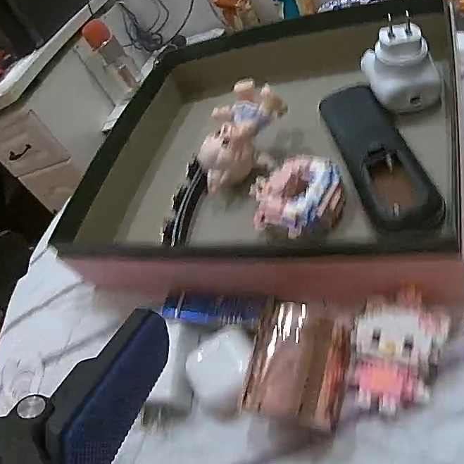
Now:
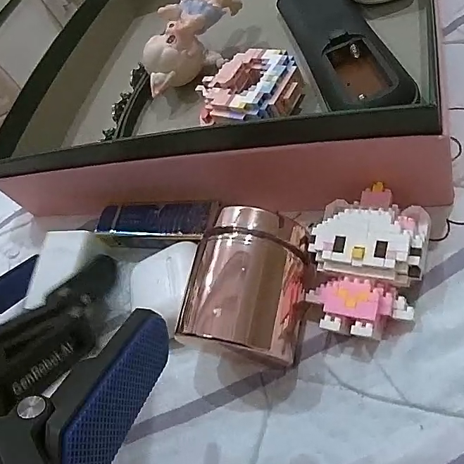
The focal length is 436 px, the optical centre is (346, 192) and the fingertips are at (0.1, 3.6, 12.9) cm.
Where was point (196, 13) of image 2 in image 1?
[247, 119]
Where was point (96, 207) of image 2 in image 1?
[159, 290]
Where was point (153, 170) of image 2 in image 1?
[214, 268]
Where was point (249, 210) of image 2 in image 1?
[303, 313]
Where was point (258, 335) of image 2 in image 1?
[305, 408]
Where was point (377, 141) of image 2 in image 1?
[408, 254]
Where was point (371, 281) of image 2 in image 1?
[398, 371]
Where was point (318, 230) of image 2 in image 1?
[358, 325]
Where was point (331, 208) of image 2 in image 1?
[370, 302]
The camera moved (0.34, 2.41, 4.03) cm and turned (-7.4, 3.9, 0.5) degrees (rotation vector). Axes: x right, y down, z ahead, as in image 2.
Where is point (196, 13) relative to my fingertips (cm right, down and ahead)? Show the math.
Match in image 1: (247, 119)
Lens distortion: too large to triangulate
Depth by eye: about 24.5 cm
Right of the camera: about -9.4 cm
Down from the camera: about -11.2 cm
From the fingertips = (right, down, depth) - fingertips = (-9.4, -11.2, 24.5) - (0.1, 3.6, 12.9) = (-9.5, -14.8, 11.6) cm
Between the fingers? no
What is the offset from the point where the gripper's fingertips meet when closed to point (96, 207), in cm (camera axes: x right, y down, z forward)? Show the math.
Match in image 1: (159, 290)
Lens distortion: too large to triangulate
Depth by eye: about 22.5 cm
Right of the camera: about -14.7 cm
Down from the camera: about 0.9 cm
From the fingertips = (right, down, depth) - fingertips = (-14.7, 0.9, 22.5) - (0.1, 3.6, 12.9) = (-14.8, -2.7, 9.6) cm
Between the fingers? no
